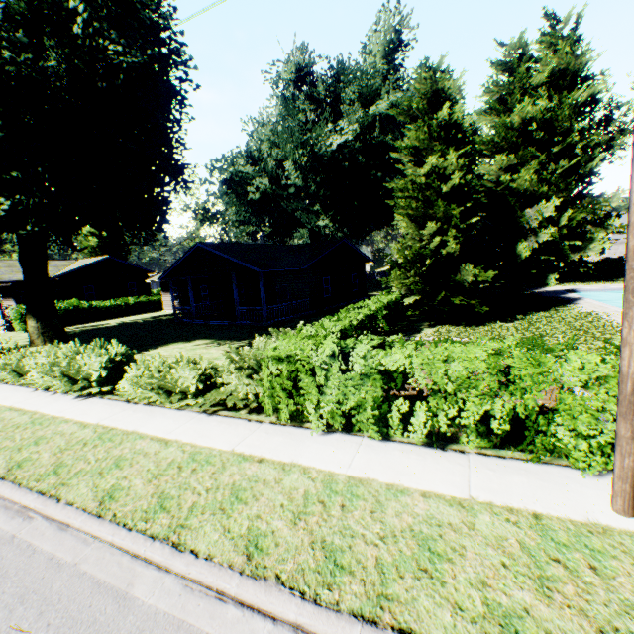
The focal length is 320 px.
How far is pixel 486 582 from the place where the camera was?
312cm

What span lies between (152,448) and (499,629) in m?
5.91

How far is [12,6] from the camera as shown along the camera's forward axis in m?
10.8

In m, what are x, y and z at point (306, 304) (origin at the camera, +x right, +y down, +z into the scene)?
(-0.79, -0.94, 24.09)

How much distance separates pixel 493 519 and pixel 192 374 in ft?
23.3

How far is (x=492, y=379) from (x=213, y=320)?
72.8 ft

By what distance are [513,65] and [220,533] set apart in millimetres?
41690

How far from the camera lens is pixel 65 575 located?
3.71 meters

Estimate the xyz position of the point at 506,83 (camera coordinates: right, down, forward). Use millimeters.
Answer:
(17682, -21745, 29547)

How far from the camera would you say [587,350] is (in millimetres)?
10383

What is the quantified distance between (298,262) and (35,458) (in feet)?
63.5

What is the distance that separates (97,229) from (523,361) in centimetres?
1923

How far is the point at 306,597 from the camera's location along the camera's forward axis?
3.12 meters

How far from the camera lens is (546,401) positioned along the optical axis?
7035mm

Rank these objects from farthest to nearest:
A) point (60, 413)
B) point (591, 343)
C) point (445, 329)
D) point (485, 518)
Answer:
1. point (445, 329)
2. point (591, 343)
3. point (60, 413)
4. point (485, 518)

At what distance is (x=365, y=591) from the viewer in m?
3.13

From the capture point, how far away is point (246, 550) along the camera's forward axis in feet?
12.2

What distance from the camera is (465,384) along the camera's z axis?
16.5ft

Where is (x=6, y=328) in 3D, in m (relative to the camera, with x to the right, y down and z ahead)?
(-27.60, 1.01, 28.17)

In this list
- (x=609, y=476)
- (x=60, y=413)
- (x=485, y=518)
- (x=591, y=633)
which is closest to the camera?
(x=591, y=633)

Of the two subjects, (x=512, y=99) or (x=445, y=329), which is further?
(x=512, y=99)

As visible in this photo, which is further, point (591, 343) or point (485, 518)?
point (591, 343)

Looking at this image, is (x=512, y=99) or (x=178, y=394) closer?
(x=178, y=394)
